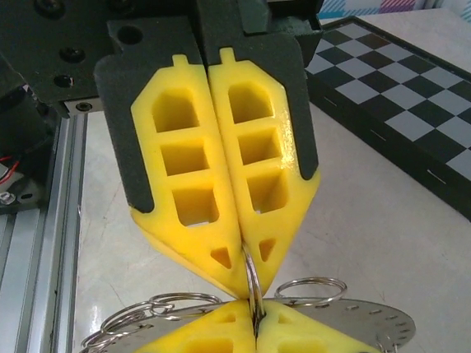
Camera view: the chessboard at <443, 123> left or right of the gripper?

right

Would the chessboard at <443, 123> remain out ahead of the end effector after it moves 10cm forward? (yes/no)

yes

